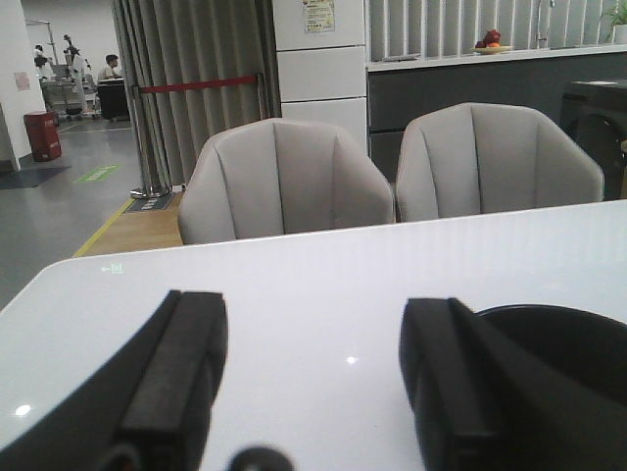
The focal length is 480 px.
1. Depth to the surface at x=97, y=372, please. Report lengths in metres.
It's about 0.080 metres away.
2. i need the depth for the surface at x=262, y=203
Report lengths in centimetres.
Its depth is about 115.8 centimetres.
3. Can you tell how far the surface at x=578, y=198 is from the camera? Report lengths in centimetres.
It's roughly 111.4 centimetres from the lens.
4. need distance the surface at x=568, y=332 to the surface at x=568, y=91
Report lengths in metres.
2.161 metres or so.
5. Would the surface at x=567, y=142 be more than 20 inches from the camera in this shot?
yes
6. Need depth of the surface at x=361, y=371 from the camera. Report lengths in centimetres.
Around 50.8 centimetres.
